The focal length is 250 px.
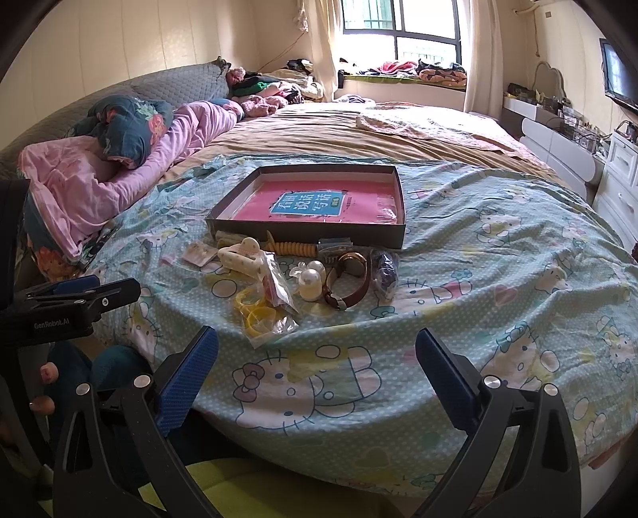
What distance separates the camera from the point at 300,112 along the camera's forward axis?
1.32 metres

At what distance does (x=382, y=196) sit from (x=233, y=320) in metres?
0.33

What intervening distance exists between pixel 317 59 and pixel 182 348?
2859 millimetres

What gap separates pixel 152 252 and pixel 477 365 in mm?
482

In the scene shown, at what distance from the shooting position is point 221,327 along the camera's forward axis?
0.23 metres

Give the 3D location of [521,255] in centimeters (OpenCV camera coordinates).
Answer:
(31.6, -1.0, 27.9)

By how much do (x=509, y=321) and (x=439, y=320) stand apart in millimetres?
96

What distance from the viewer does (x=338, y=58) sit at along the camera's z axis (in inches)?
79.53

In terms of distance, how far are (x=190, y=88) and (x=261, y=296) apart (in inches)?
79.46

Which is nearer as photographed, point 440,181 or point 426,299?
point 426,299

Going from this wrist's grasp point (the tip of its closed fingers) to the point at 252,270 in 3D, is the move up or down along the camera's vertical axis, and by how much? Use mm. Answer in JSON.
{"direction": "up", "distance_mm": 26}

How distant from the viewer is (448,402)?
7.3cm

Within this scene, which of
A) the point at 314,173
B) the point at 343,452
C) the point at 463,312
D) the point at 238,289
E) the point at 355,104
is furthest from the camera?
the point at 355,104

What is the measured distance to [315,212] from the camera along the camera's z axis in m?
0.40

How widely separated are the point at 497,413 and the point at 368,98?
3056 millimetres

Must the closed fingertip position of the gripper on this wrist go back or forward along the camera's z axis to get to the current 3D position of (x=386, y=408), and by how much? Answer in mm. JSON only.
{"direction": "forward", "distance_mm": 36}

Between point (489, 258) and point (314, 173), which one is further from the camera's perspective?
point (314, 173)

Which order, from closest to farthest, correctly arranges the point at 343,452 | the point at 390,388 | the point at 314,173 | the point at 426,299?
1. the point at 343,452
2. the point at 390,388
3. the point at 426,299
4. the point at 314,173

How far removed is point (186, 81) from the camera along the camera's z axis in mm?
1325

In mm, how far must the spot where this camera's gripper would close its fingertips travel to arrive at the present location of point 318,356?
99

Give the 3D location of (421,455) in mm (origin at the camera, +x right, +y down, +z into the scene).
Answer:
(82, 151, 133)

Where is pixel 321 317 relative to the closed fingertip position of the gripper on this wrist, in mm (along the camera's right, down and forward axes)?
(4, 20, 118)

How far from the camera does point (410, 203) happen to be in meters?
0.40

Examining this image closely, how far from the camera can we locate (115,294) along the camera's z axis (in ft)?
0.41

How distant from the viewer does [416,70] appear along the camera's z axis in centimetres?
206.8

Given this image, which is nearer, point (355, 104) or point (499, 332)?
point (499, 332)

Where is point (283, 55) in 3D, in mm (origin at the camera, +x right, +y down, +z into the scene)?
(-394, -2440, 2098)
